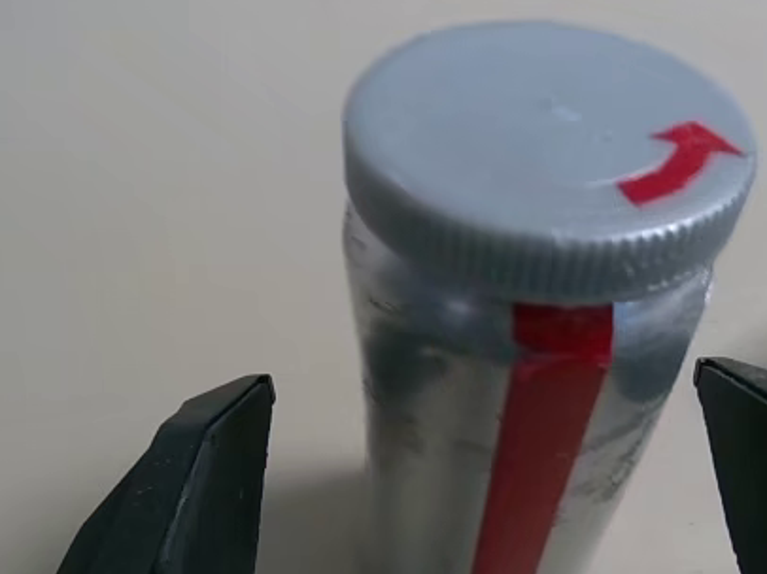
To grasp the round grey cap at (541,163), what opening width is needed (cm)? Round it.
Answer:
4 cm
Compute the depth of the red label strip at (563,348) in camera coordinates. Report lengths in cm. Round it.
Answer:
8 cm
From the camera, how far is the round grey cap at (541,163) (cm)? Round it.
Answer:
8 cm
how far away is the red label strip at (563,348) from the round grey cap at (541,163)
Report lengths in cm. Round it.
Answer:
2 cm
